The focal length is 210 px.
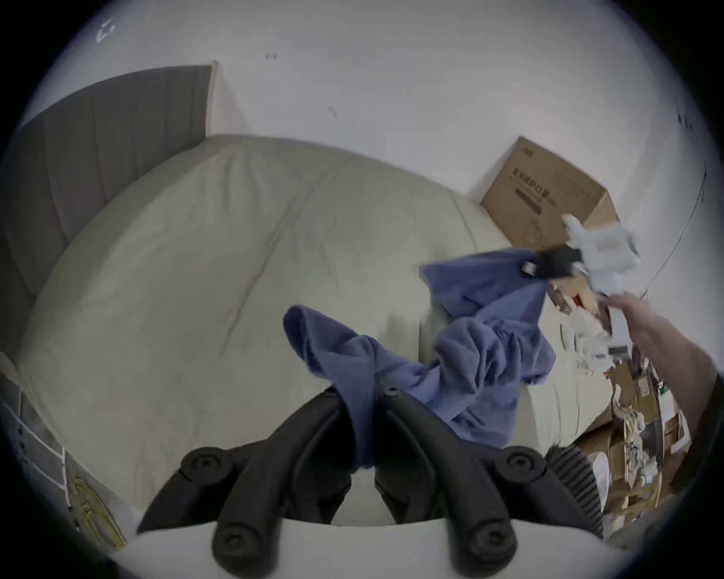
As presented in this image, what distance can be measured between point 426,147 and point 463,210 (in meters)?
0.373

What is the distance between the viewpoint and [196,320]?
0.211 m

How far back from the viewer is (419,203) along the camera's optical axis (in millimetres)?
671

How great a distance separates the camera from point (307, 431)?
6.3 centimetres

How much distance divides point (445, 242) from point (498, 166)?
2.846 feet

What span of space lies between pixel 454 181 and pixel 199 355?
4.115 feet

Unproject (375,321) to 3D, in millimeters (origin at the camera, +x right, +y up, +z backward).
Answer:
(18, -44, -302)

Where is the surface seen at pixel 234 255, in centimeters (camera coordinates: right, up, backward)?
(-19.8, 5.4, -29.2)

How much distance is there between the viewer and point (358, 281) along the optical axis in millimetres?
342

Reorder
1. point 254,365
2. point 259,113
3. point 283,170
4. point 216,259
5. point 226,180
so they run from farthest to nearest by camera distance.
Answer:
point 259,113, point 283,170, point 226,180, point 216,259, point 254,365

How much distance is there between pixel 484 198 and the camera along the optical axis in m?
1.065

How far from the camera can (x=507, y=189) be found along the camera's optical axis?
886mm

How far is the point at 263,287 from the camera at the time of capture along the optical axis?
0.277m

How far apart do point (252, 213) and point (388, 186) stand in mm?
481

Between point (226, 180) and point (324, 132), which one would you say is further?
point (324, 132)

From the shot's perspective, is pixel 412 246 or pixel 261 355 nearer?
pixel 261 355

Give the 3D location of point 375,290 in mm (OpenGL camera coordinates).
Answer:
(20, 0, -340)

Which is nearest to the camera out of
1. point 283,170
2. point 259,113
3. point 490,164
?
point 283,170

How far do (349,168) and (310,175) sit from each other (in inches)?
8.06

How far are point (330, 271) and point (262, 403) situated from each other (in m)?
0.216

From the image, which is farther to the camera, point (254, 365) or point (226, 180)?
point (226, 180)

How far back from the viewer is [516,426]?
0.250 metres

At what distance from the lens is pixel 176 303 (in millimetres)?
212
